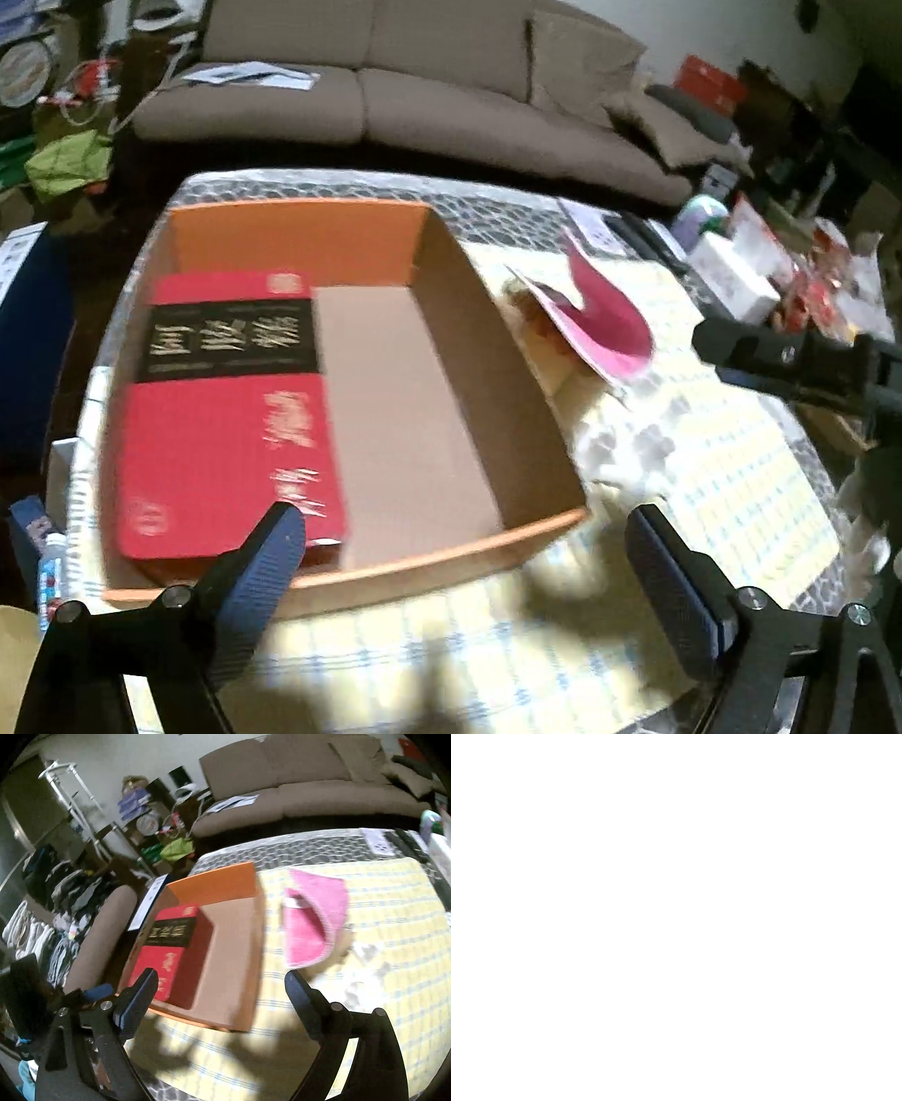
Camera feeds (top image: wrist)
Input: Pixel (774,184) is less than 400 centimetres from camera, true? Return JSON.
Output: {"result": true}
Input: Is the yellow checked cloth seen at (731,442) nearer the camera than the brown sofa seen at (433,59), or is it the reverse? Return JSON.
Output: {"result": "yellow checked cloth"}
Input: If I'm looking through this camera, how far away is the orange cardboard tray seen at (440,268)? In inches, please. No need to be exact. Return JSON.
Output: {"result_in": 15}
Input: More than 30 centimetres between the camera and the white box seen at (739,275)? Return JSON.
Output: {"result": true}
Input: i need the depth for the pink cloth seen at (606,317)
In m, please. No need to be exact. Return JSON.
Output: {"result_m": 0.34}
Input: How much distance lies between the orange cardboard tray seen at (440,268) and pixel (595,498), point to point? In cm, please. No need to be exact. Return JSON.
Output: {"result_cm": 23}
